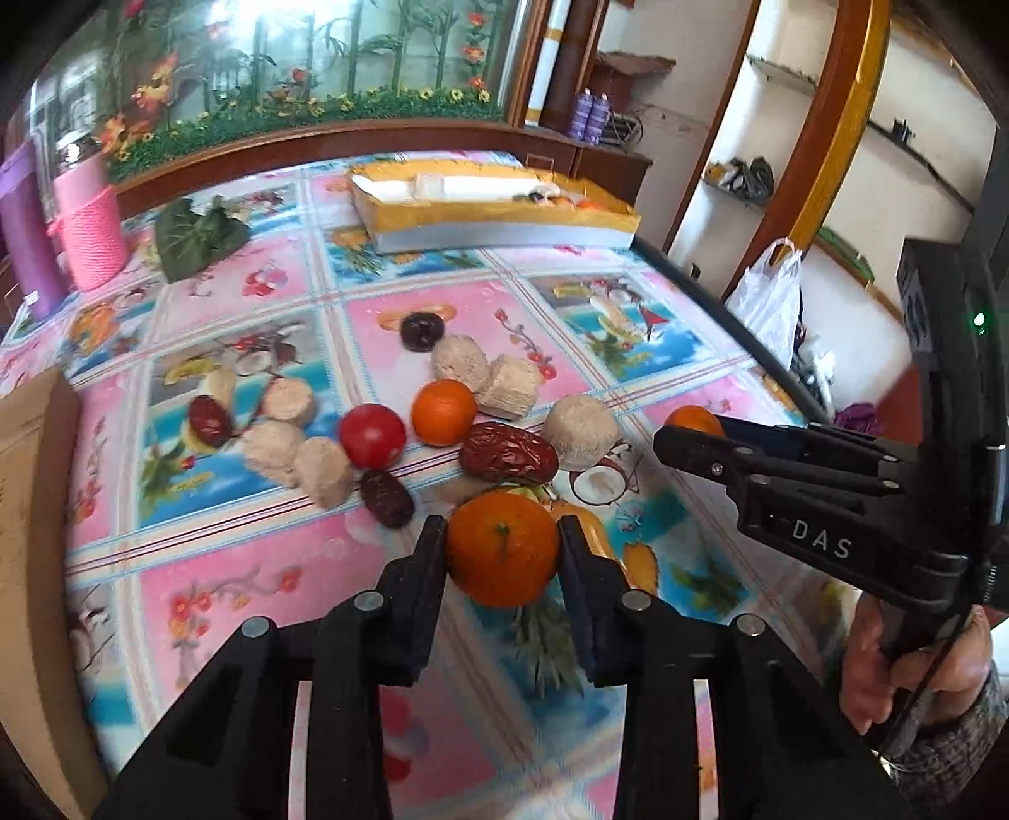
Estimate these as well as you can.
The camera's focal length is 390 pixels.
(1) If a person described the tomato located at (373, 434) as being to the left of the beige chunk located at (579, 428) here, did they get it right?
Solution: yes
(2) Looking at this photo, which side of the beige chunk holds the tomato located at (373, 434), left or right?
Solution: left
